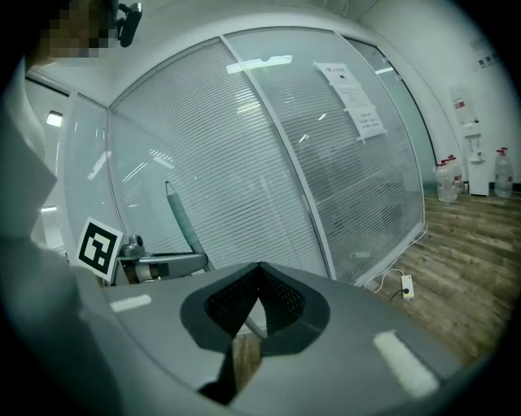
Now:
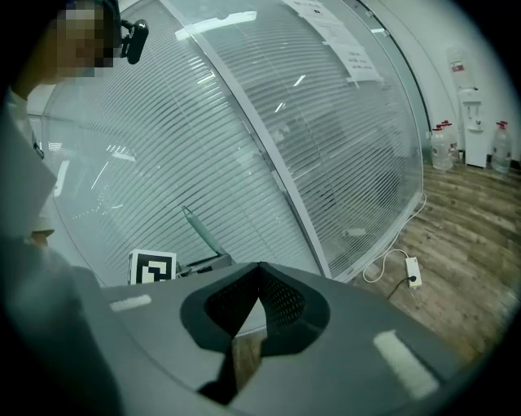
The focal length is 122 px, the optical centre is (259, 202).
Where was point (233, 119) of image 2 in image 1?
[284, 164]
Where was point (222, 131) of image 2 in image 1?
[278, 170]
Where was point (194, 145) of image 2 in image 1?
[260, 176]
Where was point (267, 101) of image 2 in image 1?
[305, 155]
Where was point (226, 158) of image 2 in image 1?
[278, 186]
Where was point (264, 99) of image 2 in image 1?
[303, 154]
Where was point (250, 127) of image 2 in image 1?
[294, 170]
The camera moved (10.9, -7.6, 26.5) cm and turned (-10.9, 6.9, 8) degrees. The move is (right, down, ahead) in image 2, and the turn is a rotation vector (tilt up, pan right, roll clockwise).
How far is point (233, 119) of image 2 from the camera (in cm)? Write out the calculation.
Same point in image 1: (284, 164)
Lens distortion: too large to triangulate
Estimated depth ~ 34.2 cm
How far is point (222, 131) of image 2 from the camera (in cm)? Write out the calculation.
Same point in image 1: (278, 170)
Lens distortion: too large to triangulate
Estimated depth ~ 34.7 cm
